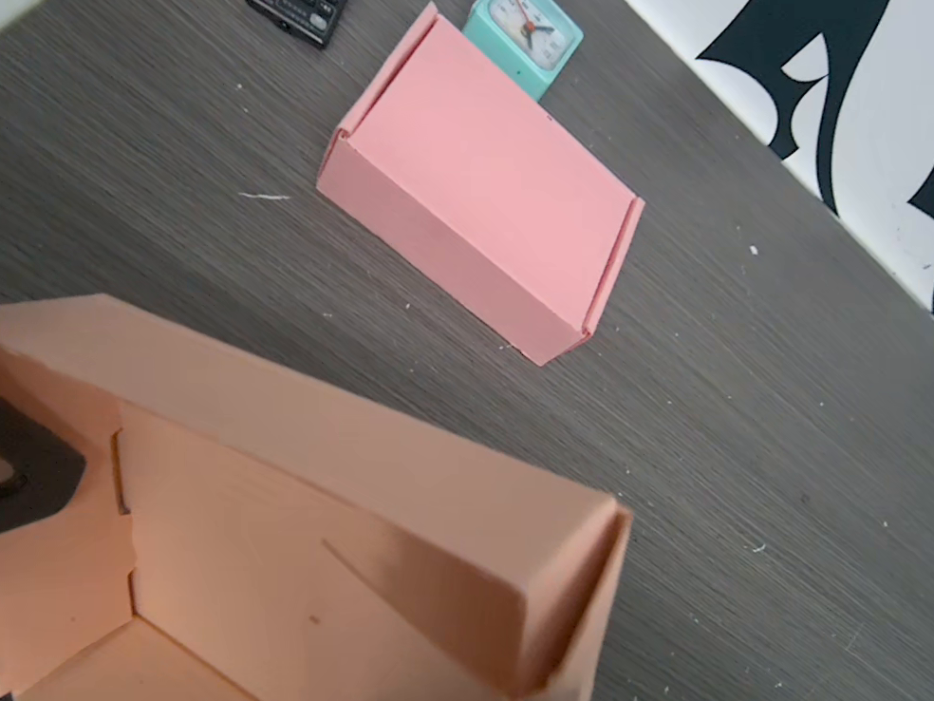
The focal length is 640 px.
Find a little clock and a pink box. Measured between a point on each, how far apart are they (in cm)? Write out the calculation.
Little clock: at (517, 29), depth ≈ 38.3 cm
Pink box: at (455, 168), depth ≈ 31.1 cm
Gap across the image ≈ 10.7 cm
Depth gap = 38.3 - 31.1 = 7.2 cm
Total distance = √(gap across the image² + depth gap²) = √(10.7² + 7.2²) = 12.9 cm
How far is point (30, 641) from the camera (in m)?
0.178
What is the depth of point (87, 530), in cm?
18.2
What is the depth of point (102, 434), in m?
0.176
